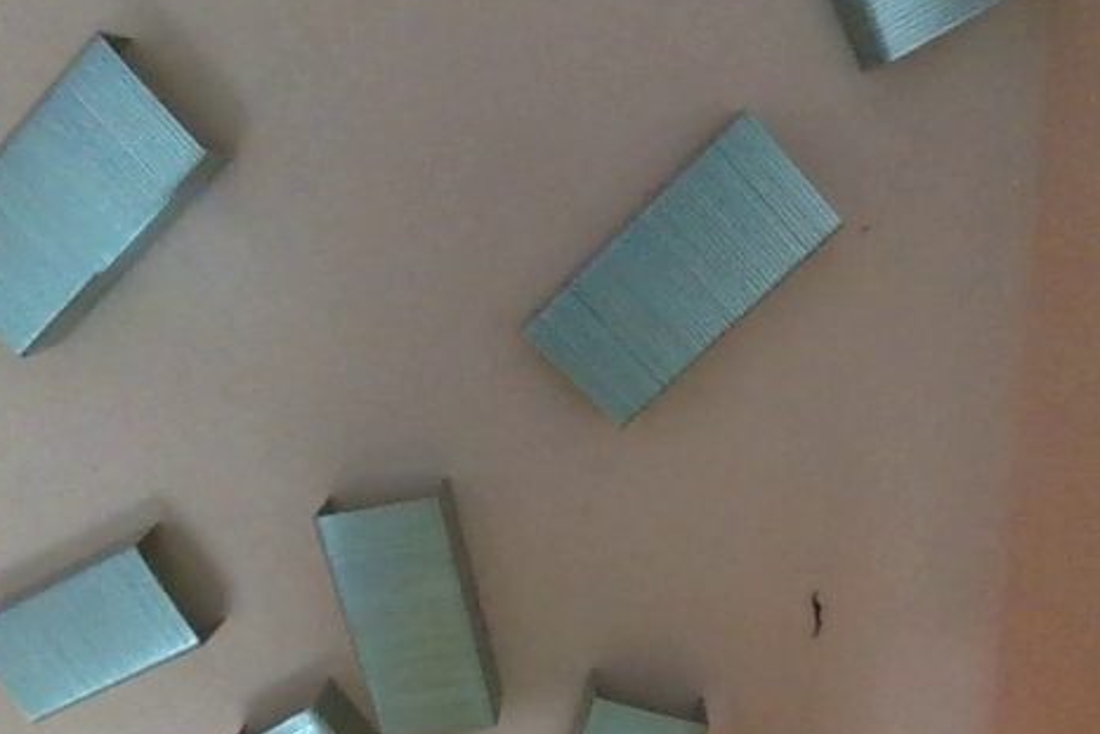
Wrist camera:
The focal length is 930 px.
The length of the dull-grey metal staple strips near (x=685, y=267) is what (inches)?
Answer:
1.0 in
